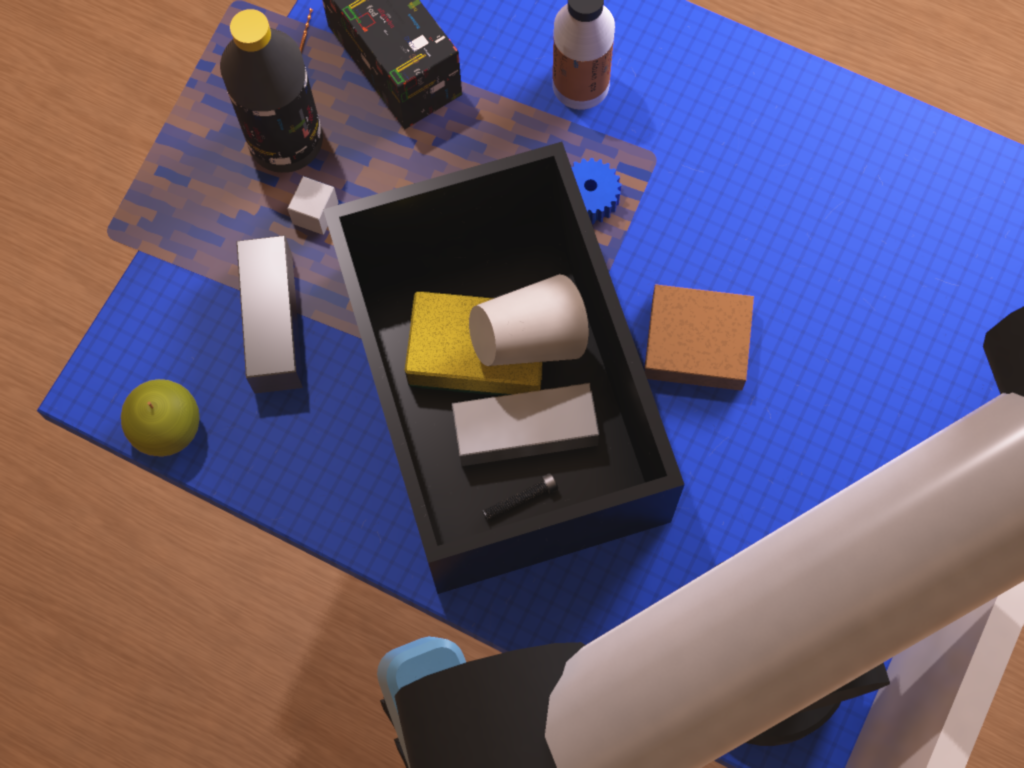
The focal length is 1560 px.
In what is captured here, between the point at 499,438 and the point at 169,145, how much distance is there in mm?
413

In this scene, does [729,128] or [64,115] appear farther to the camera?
[64,115]

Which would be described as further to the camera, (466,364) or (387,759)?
(387,759)

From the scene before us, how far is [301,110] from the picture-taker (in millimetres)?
1306

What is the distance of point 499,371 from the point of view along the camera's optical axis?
1.279 m

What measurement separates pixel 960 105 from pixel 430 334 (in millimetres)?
1360

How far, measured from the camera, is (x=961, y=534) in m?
0.663

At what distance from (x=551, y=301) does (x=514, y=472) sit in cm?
15.3

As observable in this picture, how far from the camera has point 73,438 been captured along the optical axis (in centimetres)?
220.9

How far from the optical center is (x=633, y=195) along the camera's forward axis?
137.4 cm

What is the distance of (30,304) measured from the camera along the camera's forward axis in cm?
227.6

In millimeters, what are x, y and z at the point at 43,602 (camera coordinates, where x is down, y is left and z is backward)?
(299, 642, -2134)

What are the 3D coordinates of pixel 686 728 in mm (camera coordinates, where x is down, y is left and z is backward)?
(153, -77, -691)

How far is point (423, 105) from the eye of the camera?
1.379 meters

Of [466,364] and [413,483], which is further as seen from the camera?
[466,364]

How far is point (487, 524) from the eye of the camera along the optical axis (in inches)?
50.27

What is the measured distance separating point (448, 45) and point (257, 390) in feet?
1.106
